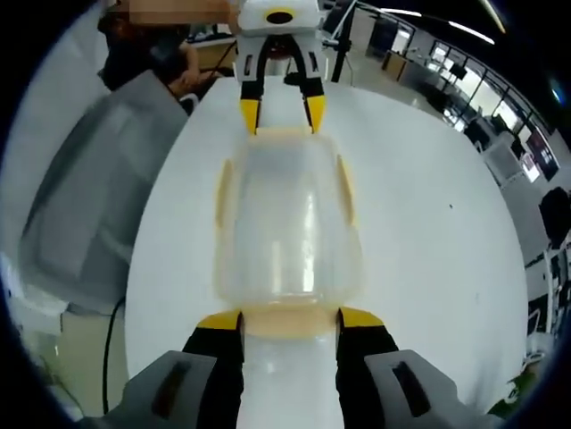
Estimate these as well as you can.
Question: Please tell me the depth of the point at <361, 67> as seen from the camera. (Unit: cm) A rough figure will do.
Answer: Estimated at 297 cm.

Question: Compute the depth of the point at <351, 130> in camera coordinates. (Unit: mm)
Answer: Depth: 373 mm.

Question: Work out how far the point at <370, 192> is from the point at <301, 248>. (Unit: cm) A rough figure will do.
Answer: About 18 cm, straight-line.

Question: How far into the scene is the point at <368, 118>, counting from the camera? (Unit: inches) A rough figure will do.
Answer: I'd estimate 16 in.

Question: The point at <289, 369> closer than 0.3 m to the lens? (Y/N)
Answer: Y.

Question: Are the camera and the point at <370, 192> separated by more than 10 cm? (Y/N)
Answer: Y.

